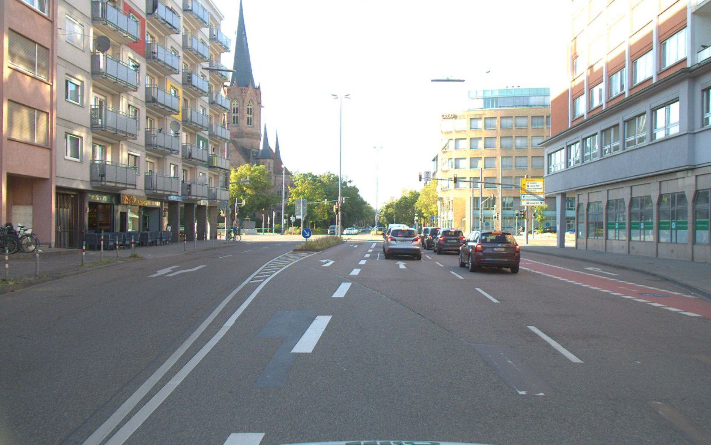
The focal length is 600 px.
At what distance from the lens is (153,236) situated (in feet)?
131

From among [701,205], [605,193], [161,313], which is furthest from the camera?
[605,193]

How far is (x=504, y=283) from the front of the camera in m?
16.6

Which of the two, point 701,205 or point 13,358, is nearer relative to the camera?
point 13,358

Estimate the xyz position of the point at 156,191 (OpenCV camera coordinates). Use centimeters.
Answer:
(-1381, -174, 4033)

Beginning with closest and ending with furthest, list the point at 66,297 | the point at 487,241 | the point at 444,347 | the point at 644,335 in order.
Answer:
1. the point at 444,347
2. the point at 644,335
3. the point at 66,297
4. the point at 487,241

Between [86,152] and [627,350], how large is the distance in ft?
101

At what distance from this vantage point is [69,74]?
30304 mm

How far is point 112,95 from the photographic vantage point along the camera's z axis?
3624 centimetres

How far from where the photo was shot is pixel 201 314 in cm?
1032

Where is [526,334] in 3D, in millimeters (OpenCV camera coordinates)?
(2336, 1550, 8435)

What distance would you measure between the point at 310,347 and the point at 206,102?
49.9 meters

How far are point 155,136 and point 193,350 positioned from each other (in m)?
36.9

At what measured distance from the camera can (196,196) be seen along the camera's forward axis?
160 feet

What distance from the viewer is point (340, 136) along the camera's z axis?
62355 mm

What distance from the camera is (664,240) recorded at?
29.4 m

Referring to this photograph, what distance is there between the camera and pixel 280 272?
19.1m

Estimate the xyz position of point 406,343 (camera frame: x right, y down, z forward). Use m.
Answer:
(0.57, 1.49, 7.51)

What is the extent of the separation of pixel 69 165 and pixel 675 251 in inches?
1178

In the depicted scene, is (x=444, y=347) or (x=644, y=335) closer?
(x=444, y=347)

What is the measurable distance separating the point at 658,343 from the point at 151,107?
125 feet

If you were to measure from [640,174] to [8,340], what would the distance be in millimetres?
30345

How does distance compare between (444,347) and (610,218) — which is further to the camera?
(610,218)
